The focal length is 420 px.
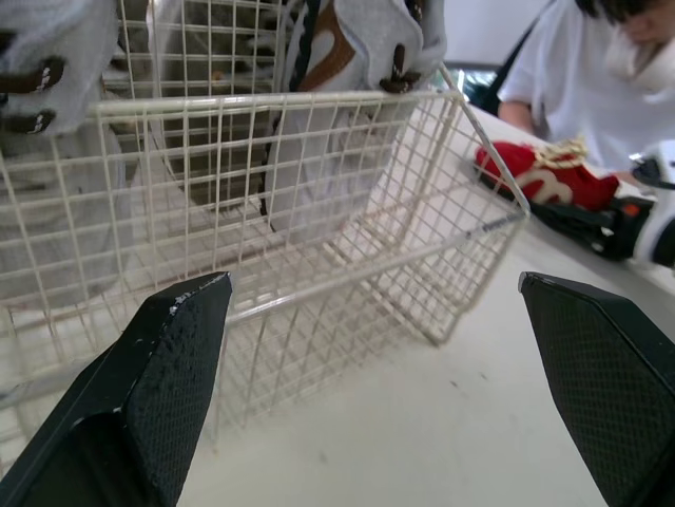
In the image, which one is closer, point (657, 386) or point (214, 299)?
point (657, 386)

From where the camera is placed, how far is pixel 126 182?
0.493ft

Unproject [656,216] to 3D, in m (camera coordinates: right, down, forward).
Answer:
(0.257, -0.030, 0.335)

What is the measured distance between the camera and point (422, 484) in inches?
7.41

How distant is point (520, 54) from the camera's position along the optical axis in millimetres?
844

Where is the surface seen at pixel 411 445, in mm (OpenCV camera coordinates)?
(35, 94, 203)

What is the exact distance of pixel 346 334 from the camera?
247 mm

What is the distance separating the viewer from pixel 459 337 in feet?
0.877

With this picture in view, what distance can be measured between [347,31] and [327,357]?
16.1cm

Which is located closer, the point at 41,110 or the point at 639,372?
the point at 639,372

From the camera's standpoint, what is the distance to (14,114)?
0.097 m

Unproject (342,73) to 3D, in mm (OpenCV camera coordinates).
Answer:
(1, -70, 163)

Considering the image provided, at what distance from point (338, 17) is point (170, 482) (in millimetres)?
155

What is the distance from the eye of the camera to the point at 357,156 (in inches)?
7.67

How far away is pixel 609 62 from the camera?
2.536 feet

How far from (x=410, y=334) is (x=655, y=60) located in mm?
816

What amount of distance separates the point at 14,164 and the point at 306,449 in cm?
15.7

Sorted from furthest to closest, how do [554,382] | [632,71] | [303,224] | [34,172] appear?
[632,71] > [303,224] > [34,172] > [554,382]

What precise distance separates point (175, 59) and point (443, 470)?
23.0 cm

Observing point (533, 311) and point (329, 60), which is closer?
point (533, 311)

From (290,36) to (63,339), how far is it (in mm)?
185

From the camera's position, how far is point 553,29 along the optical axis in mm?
801

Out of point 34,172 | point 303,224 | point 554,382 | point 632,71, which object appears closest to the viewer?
point 554,382
